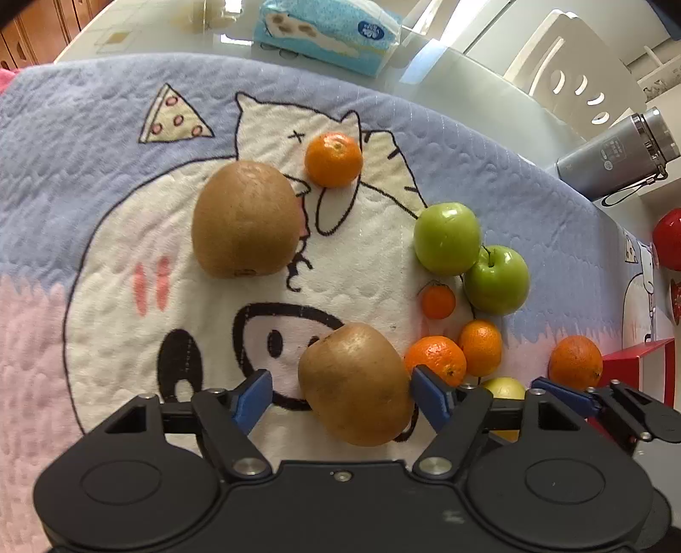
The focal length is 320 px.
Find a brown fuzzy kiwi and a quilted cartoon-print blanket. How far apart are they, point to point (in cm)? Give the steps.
Brown fuzzy kiwi: pixel (356, 383), depth ~ 14.1 cm
Quilted cartoon-print blanket: pixel (107, 149), depth ~ 15.4 cm
Gap across the image ~ 21.7 cm
Depth gap = 15.4 - 14.1 = 1.3 cm
Distance = sqrt(gap across the image**2 + depth gap**2) = sqrt(21.7**2 + 1.3**2) = 21.7 cm
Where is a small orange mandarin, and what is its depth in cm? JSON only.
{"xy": [334, 160], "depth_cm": 18.1}
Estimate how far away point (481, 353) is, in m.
0.189
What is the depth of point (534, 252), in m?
0.256
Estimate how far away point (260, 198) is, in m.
0.143
